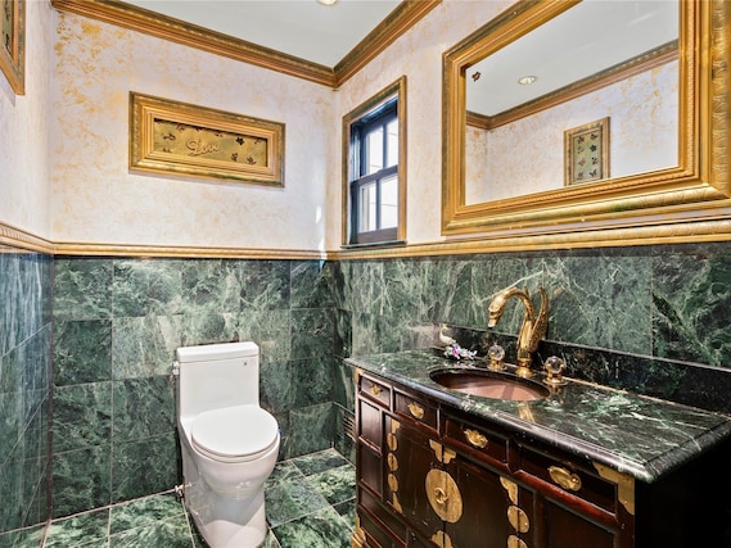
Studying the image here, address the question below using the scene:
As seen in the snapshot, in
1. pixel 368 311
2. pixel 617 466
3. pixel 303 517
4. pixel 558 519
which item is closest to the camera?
pixel 617 466

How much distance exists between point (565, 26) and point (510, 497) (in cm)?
166

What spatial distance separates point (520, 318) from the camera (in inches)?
65.7

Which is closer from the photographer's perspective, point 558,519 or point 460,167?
point 558,519

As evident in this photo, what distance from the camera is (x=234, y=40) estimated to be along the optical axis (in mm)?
2590

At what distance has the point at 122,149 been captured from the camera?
2320 millimetres

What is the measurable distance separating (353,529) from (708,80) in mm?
2329

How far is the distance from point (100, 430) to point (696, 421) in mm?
2709

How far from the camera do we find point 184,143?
249cm

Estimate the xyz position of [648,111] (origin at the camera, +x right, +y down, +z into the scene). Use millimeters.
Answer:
(902, -521, 1265)

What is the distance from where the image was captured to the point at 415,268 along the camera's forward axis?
2243 mm

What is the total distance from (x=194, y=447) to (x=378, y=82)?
2.35 m

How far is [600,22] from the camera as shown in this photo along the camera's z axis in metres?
1.40

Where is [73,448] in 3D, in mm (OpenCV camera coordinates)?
(-1614, 966, 2166)

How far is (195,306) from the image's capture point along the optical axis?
2.50 m

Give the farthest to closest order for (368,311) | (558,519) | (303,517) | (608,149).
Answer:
(368,311) > (303,517) > (608,149) > (558,519)

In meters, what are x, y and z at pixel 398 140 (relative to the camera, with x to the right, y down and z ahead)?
(0.20, -0.80, 2.37)

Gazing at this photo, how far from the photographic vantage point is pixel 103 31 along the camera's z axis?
2.25 metres

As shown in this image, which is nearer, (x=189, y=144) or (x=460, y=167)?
(x=460, y=167)

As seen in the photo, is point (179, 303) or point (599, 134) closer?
point (599, 134)

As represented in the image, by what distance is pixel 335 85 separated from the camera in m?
3.02

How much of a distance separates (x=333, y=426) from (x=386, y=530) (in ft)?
4.54

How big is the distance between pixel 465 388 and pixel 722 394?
2.64ft
